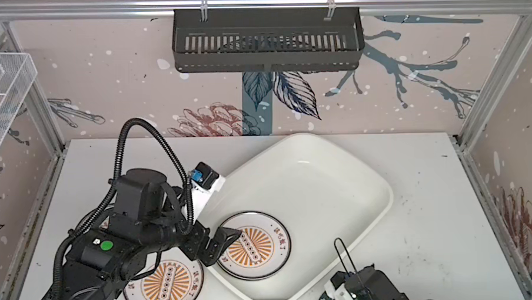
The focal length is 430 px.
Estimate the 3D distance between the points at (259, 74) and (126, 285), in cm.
72.4
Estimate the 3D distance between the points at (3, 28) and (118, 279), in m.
0.736
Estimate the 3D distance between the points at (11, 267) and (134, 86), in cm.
54.6
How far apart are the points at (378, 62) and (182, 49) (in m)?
0.499
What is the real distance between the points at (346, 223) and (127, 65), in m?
0.679
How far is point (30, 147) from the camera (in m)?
1.151
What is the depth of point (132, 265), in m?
0.553
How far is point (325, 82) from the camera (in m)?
1.144
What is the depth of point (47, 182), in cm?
121.6
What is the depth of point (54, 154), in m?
1.272
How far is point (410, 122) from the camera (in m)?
1.232
